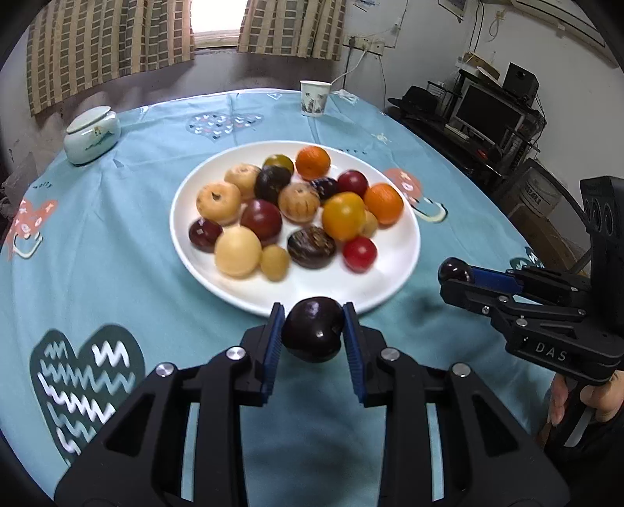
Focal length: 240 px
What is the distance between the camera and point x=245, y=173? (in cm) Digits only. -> 24.1
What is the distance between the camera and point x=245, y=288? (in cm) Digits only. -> 18.7
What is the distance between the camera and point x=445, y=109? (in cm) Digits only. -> 122.3
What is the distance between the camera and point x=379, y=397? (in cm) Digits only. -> 6.4
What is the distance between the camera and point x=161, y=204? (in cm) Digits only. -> 24.2
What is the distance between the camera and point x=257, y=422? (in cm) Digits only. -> 12.7
